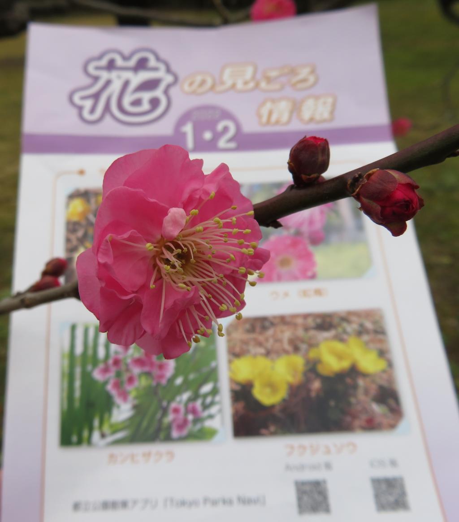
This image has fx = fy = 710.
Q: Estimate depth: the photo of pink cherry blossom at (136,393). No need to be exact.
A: 152 millimeters
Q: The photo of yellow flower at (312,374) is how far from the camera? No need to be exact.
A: 153 millimeters
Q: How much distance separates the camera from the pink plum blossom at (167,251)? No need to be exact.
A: 113 millimeters
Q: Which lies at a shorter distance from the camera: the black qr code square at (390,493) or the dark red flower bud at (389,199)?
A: the dark red flower bud
